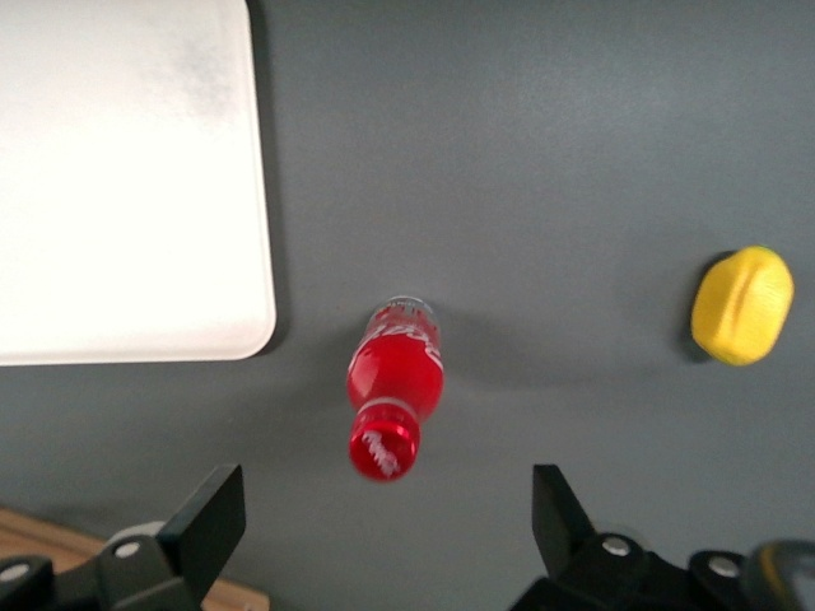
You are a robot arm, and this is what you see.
Input: distance from the red cap at (386, 433) to the coke bottle at (395, 369)? Measure in mm.
Output: 50 mm
Input: Measure the width of the red cap from the image. Measure in mm.
Output: 27 mm
Input: I'm trying to tell which is farther from the camera, the red cap or the coke bottle.
Output: The coke bottle
